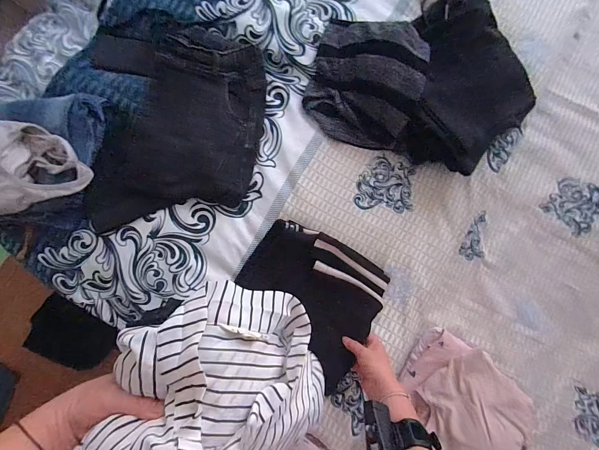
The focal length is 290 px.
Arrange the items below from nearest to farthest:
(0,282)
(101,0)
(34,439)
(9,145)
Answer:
(34,439)
(9,145)
(101,0)
(0,282)

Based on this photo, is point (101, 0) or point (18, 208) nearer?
point (18, 208)

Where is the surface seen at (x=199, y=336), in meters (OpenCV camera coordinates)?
(-0.091, 0.101, 0.263)

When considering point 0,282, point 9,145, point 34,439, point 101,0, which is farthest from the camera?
point 0,282

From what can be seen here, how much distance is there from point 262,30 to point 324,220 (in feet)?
1.355

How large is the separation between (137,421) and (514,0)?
997mm

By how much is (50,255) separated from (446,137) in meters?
0.799

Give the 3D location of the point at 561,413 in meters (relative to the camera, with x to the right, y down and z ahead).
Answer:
(0.613, 0.440, 0.679)

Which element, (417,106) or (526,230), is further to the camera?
(526,230)

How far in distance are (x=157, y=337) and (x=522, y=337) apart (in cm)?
77.2

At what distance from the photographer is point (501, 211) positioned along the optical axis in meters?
0.673

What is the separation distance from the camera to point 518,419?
534 millimetres

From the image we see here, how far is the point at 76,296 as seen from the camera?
1.911ft

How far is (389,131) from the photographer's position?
1.935 feet

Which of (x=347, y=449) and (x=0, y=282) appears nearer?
(x=347, y=449)

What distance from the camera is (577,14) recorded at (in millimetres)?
680

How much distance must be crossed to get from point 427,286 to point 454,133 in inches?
12.15

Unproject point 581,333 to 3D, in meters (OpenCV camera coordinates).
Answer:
(0.666, 0.255, 0.683)

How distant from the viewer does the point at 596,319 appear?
68.8 cm

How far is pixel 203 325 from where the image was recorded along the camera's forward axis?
27.2cm

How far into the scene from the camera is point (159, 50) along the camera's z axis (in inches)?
22.86

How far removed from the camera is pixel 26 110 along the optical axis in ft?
1.869

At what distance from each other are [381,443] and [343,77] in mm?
609
